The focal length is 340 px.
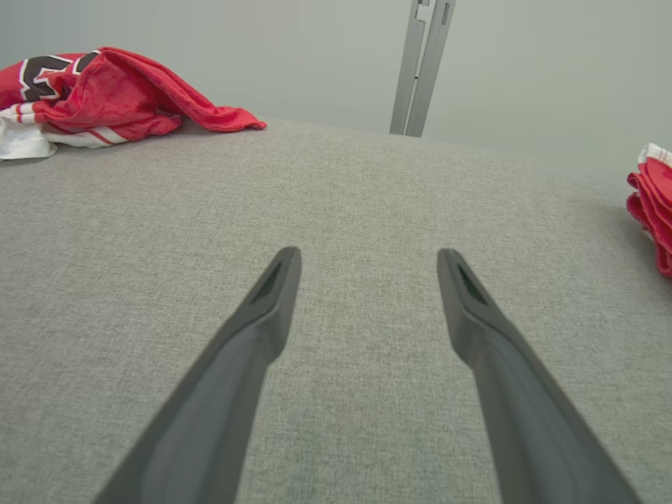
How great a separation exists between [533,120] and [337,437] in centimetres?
79.5

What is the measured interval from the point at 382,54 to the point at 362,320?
2.060 feet

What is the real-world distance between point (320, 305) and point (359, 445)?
77 millimetres

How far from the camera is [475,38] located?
0.62m

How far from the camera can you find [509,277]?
0.23 metres

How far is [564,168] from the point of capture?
394 mm

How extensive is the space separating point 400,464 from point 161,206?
23.3 centimetres

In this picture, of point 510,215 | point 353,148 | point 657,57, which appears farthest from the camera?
point 657,57

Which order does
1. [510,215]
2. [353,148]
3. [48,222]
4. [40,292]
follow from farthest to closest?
1. [353,148]
2. [510,215]
3. [48,222]
4. [40,292]

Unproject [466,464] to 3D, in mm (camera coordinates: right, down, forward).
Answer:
(59, 96, 152)

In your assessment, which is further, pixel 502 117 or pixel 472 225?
pixel 502 117

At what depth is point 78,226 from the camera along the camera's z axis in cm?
24.2

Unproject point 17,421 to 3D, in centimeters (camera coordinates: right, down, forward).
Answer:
(-14.2, 7.6, 15.5)

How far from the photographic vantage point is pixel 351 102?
2.340ft

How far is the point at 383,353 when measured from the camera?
0.18 meters

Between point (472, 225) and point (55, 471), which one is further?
point (472, 225)

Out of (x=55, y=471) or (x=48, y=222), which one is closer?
(x=55, y=471)

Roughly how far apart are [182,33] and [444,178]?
62.2 centimetres

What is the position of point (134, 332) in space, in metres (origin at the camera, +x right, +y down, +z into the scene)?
(-0.107, 0.042, 0.187)

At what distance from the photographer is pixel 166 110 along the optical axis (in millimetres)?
346

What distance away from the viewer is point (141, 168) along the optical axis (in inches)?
11.92

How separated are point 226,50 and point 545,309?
0.72m

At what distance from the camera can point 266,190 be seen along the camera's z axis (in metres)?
0.29
